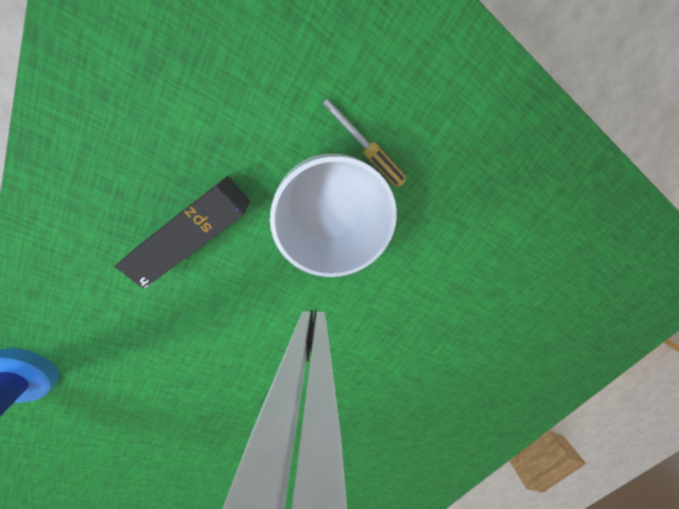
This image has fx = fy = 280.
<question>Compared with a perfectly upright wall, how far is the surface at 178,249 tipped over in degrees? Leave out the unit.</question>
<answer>90</answer>
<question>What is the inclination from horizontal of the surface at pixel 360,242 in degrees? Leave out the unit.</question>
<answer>78</answer>
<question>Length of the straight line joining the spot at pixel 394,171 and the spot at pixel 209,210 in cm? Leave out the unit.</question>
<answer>21</answer>
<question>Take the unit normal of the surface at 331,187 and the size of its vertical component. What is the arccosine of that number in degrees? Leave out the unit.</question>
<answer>0</answer>
